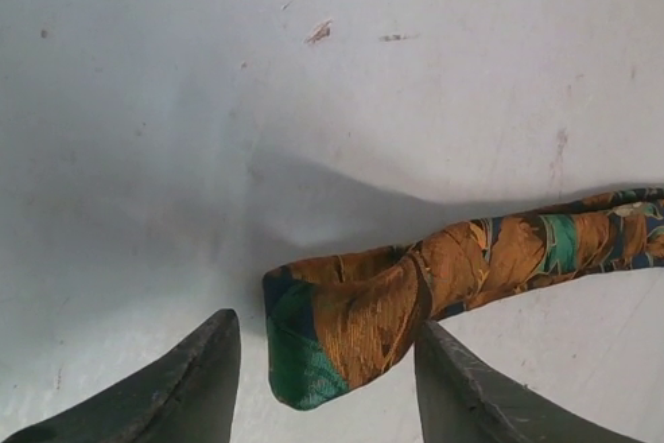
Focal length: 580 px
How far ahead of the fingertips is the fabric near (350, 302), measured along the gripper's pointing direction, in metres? 0.009
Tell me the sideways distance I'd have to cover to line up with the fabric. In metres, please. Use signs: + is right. 0.007
